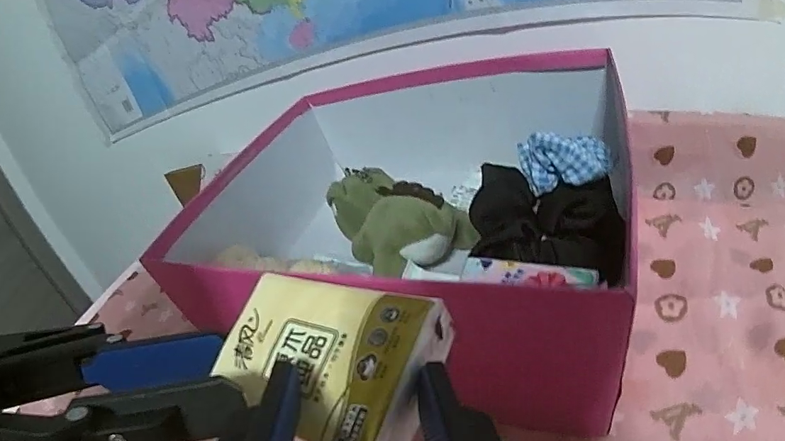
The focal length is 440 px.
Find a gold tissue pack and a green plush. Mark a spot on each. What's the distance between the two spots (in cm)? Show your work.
Gold tissue pack: at (330, 368), depth ~ 12.5 cm
Green plush: at (394, 226), depth ~ 27.9 cm
Offset in the image plane ~ 6.4 cm
Depth offset = 27.9 - 12.5 = 15.4 cm
Total distance = sqrt(offset in the image plane**2 + depth offset**2) = sqrt(6.4**2 + 15.4**2) = 16.7 cm
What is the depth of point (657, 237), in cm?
25.2
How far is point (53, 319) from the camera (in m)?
1.231
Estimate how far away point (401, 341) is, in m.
0.119
